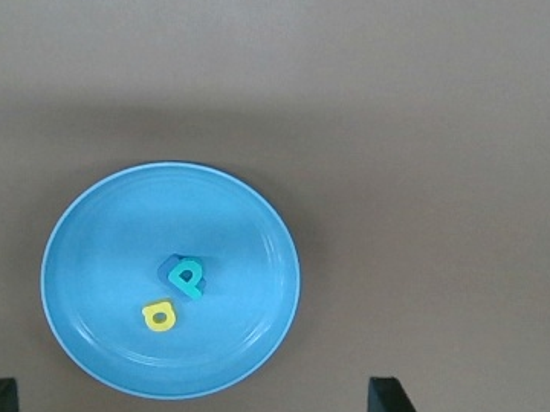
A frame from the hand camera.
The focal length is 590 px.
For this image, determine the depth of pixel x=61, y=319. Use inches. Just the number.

17.9

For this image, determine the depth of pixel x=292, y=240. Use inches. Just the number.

17.9

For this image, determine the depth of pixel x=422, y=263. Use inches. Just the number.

19.9

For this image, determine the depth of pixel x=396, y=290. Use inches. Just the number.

20.0

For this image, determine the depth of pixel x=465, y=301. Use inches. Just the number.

20.5

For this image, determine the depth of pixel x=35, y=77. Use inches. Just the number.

16.4

